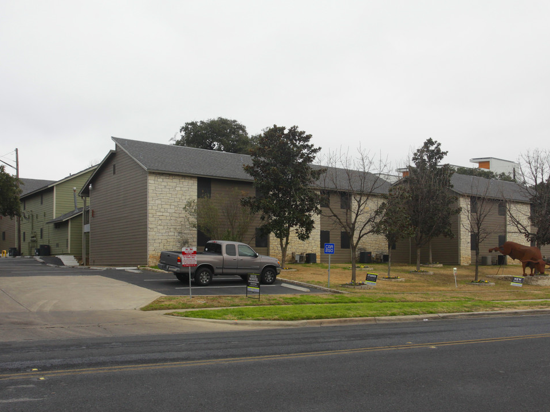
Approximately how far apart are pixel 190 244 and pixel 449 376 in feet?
73.3

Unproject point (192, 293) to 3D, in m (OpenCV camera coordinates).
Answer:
(-2.88, 3.05, 17.45)

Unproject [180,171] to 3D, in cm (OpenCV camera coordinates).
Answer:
(-537, -193, 2843)

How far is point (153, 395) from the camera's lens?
604 cm

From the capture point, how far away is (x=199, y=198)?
2905cm

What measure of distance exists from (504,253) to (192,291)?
66.5 ft

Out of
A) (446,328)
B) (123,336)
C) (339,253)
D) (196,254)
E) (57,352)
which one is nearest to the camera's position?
(57,352)

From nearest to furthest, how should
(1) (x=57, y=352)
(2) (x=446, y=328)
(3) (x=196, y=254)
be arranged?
(1) (x=57, y=352) → (2) (x=446, y=328) → (3) (x=196, y=254)

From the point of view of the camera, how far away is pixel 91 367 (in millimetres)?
7413

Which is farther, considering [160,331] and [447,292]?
[447,292]

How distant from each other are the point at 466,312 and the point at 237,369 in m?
11.2

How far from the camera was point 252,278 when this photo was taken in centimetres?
1607

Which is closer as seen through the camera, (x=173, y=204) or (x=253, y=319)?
(x=253, y=319)

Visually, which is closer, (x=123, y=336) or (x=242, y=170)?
(x=123, y=336)

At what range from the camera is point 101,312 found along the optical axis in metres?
13.7

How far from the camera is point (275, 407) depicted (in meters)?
5.73

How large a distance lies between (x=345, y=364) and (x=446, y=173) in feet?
96.2

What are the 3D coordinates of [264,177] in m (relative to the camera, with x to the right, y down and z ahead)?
(-0.58, -1.58, 27.51)

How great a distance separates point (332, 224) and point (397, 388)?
28888 mm

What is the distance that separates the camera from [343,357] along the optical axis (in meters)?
8.70

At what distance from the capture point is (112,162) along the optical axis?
32296 mm

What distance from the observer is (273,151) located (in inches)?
1073

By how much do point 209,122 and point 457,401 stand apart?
5347 cm
